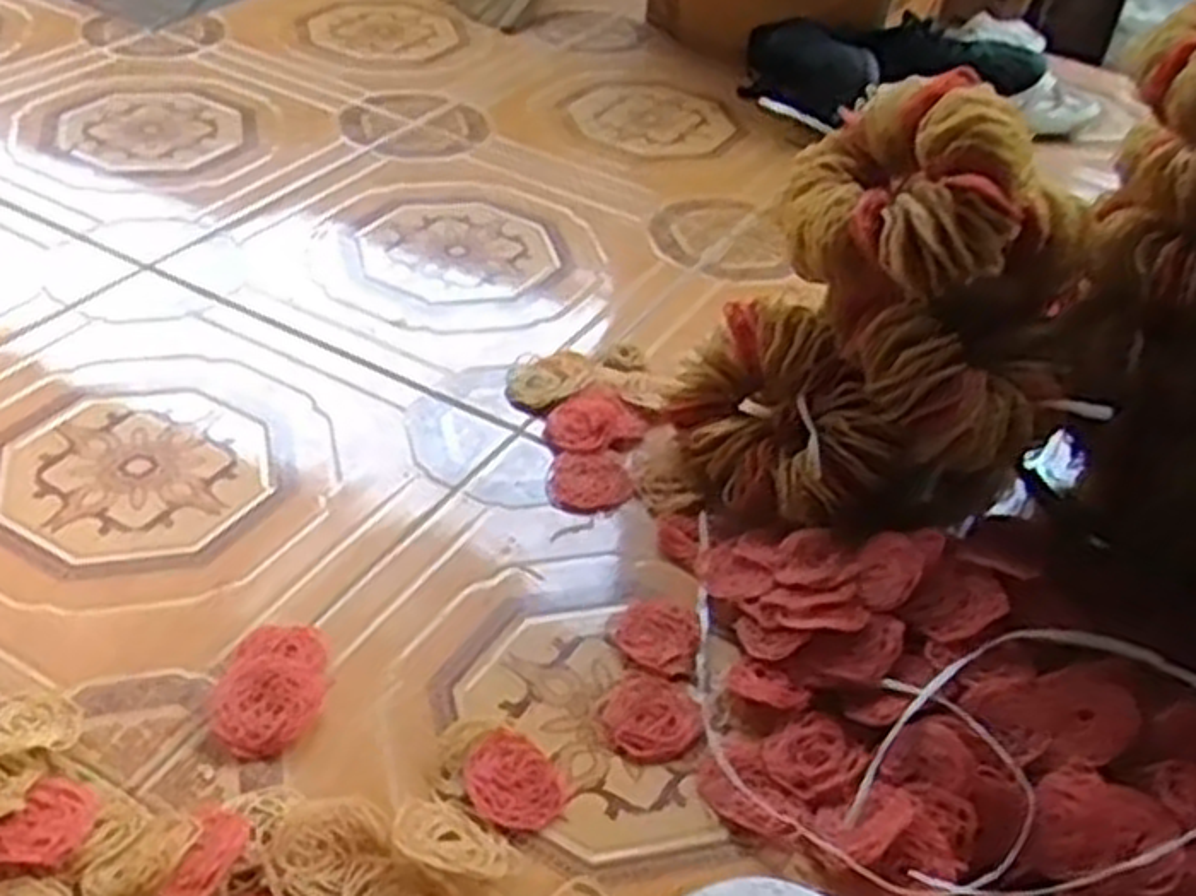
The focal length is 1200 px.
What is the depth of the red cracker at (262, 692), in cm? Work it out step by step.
Edge pixels: (267, 624), (267, 759)
Physical size: about 8.0 cm
Size in pixels = 759 - 624 = 135 px
Depth = focal length * physical size / size in pixels = 1200 * 8.0 / 135 = 71.1 cm
